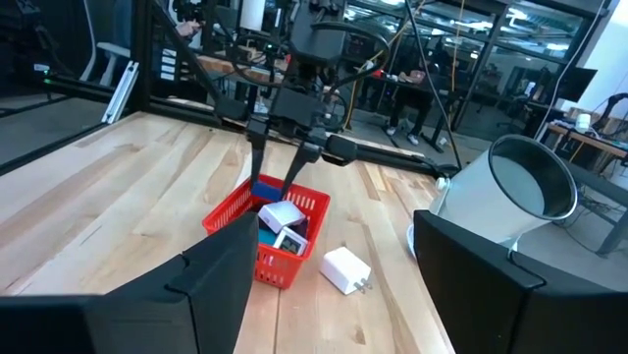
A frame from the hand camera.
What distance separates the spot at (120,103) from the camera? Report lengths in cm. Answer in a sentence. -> The estimated depth of the spot at (120,103) from the camera is 64.3 cm.
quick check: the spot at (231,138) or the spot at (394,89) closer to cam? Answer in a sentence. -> The spot at (231,138) and the spot at (394,89) differ in depth, and the closer of them is the spot at (231,138).
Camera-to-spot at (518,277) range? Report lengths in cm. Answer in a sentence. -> From where the picture was taken, the spot at (518,277) is about 6.2 cm away.
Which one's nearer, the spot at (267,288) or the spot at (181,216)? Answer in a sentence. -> Of the spot at (181,216) and the spot at (267,288), the one nearer the lens is the spot at (267,288).
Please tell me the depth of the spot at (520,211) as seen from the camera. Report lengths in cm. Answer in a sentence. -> Relative to the camera, the spot at (520,211) sits at a depth of 33.8 cm.
